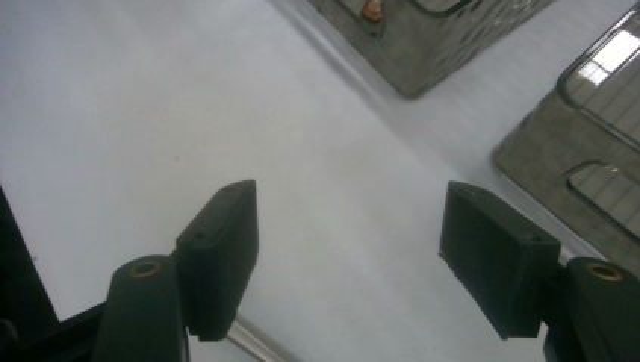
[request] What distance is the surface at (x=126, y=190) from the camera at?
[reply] Approx. 224 mm
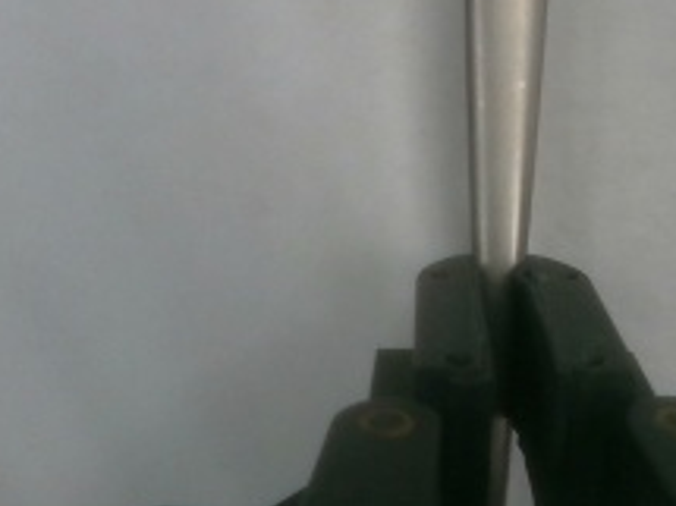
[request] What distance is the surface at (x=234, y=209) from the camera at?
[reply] Approx. 125 mm
